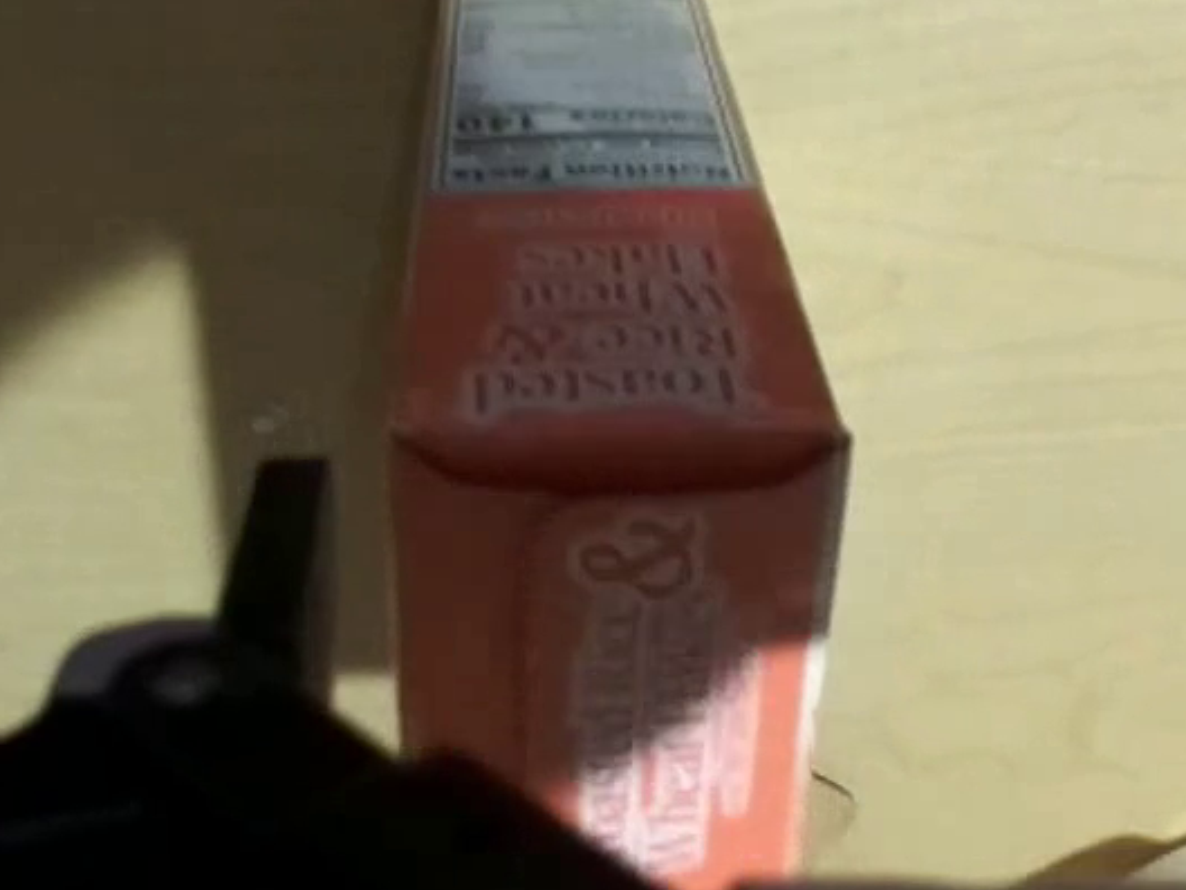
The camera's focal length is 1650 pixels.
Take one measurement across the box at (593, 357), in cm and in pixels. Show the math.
Physical span ≈ 5.0 cm
Endpoints: (400, 334), (826, 385)
Span in pixels = sqrt((826 - 400)^2 + (385 - 334)^2) = 429 px
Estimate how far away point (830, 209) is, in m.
0.457
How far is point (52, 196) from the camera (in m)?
0.461
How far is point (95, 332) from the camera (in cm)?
48.3
